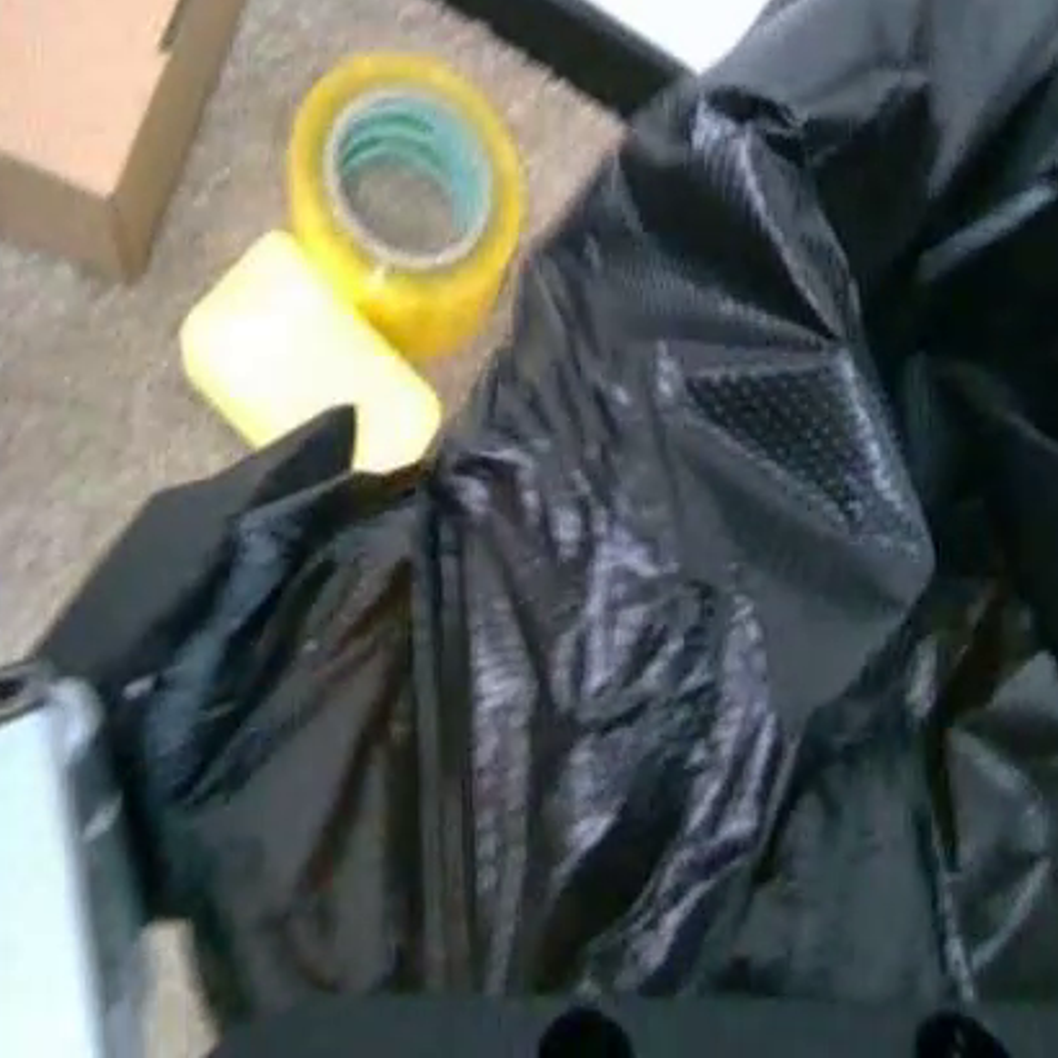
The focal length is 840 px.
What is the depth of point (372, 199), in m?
0.470
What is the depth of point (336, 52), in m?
0.498
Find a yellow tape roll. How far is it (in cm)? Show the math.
Position in the image: (432, 298)
Edge pixels: (327, 277), (493, 111)
Span in the image = √((493 - 327)² + (277 - 111)²) = 235 px
Real span ≈ 12.0 cm
Depth = focal length · real span / span in the image = 840 · 12.0 / 235 = 42.9 cm
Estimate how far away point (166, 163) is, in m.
0.421
